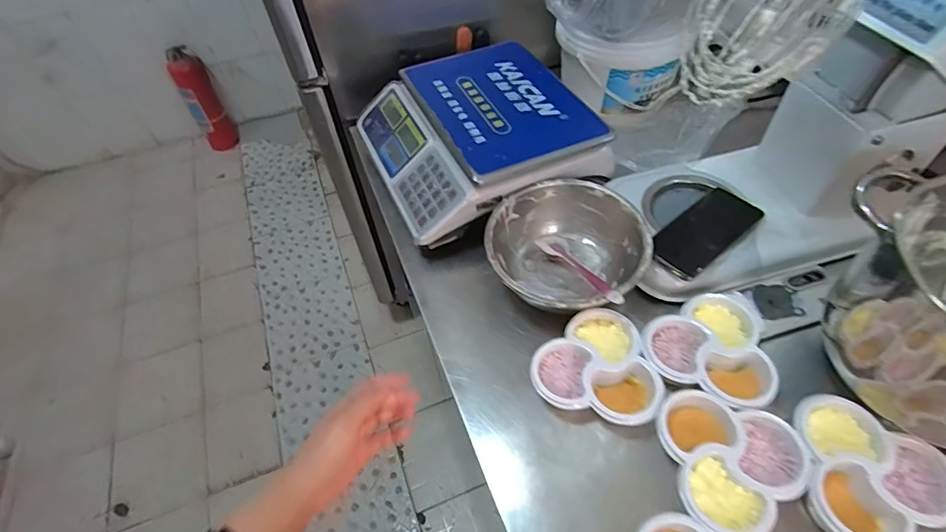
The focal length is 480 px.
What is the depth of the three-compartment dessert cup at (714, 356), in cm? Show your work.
Edge pixels: (646, 354), (767, 355)
Actual span ≈ 14.7 cm
Apparent span = √((767 - 646)² + (355 - 354)²) = 121 px
Depth = focal length · actual span / apparent span = 480 · 14.7 / 121 = 58.3 cm
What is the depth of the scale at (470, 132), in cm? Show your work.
Edge pixels: (386, 187), (587, 105)
Actual span ≈ 34.6 cm
Apparent span = √((587 - 386)² + (187 - 105)²) = 217 px
Depth = focal length · actual span / apparent span = 480 · 34.6 / 217 = 76.5 cm
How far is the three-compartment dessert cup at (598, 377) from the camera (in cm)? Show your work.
Edge pixels: (529, 377), (661, 377)
Actual span ≈ 15.8 cm
Apparent span = 661 - 529 = 132 px
Depth = focal length · actual span / apparent span = 480 · 15.8 / 132 = 57.5 cm
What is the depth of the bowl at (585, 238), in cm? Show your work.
Edge pixels: (483, 242), (652, 242)
Actual span ≈ 23.4 cm
Apparent span = 652 - 483 = 169 px
Depth = focal length · actual span / apparent span = 480 · 23.4 / 169 = 66.5 cm
